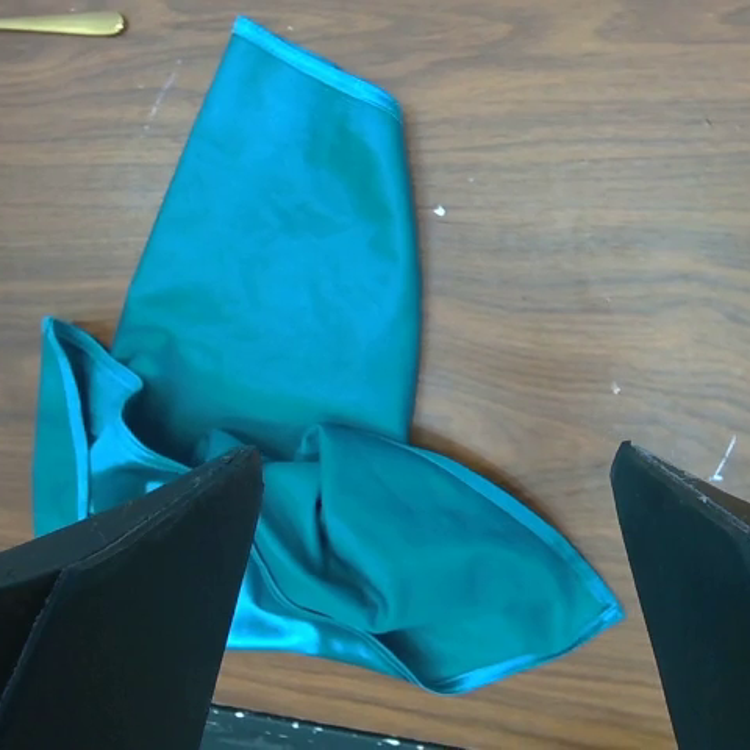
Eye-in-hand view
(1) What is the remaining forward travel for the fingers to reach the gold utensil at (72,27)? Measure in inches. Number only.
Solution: 10.5
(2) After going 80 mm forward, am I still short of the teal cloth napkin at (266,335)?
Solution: Yes.
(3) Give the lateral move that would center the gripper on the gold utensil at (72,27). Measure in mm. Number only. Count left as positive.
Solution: +193
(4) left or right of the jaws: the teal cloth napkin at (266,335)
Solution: left
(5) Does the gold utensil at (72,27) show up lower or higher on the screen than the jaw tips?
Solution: Higher.
